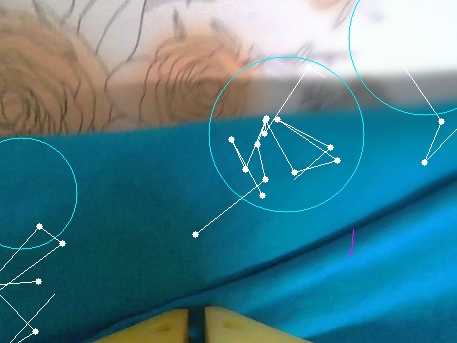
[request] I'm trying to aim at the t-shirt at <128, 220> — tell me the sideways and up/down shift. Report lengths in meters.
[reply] left by 0.017 m, up by 0.033 m
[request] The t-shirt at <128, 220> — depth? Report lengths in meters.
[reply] 0.080 m
